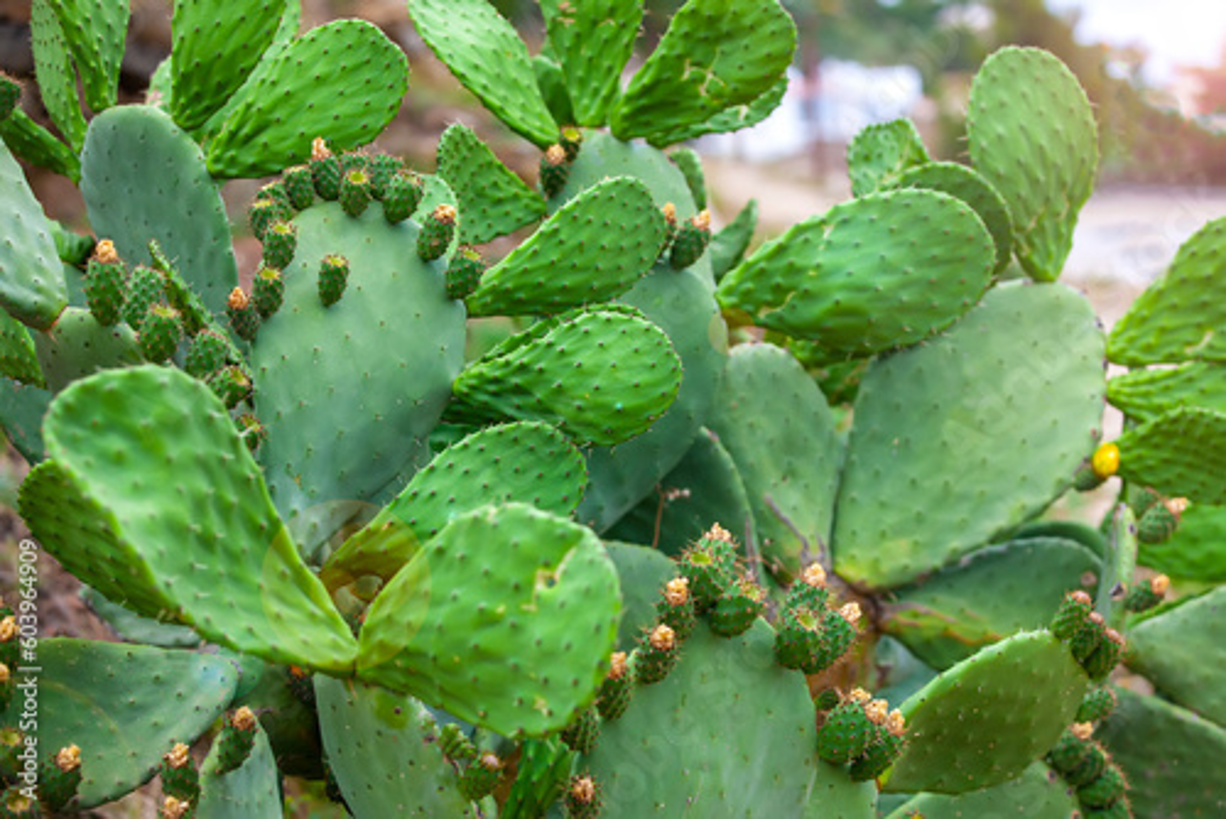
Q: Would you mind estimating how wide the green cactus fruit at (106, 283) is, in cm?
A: 2.5cm
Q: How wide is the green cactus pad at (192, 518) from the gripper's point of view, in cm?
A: 11.3cm
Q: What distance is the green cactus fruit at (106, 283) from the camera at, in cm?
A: 121.2cm
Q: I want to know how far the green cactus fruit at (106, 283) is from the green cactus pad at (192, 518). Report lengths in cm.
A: 27.2cm
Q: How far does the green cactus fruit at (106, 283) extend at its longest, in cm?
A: 5.8cm
